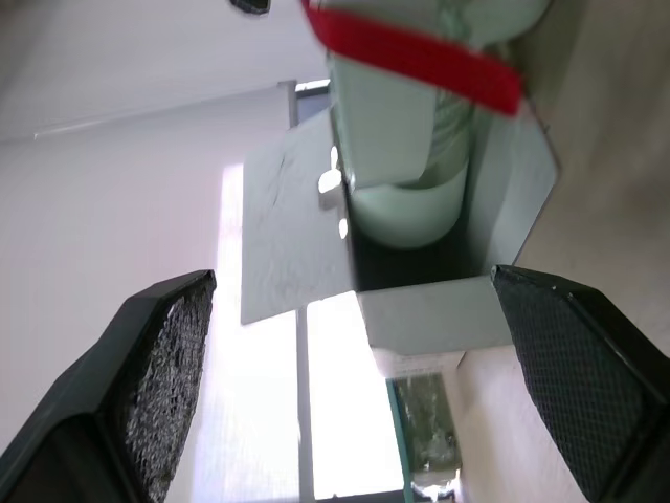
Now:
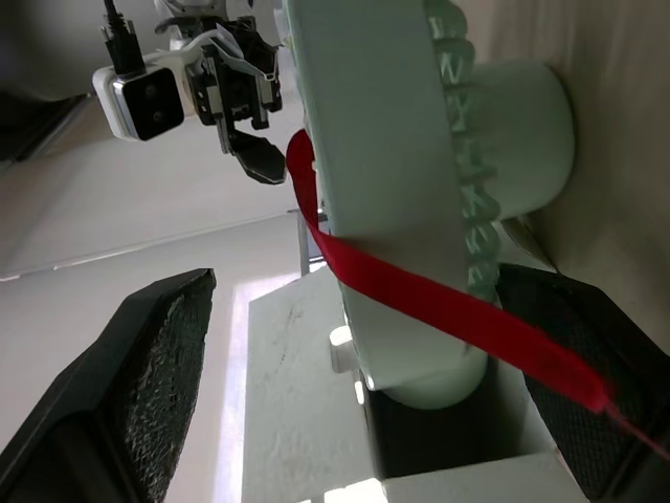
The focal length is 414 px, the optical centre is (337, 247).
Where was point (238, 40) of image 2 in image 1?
out of view
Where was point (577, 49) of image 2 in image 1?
out of view
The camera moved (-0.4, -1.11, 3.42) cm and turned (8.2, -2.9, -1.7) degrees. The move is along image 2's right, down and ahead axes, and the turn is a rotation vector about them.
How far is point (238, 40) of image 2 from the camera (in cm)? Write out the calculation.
In image 1: out of view, so can't triangulate
Depth ≈ 27.3 cm
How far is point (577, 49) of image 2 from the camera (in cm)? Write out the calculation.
In image 1: out of view, so can't triangulate
Depth ≈ 11.3 cm
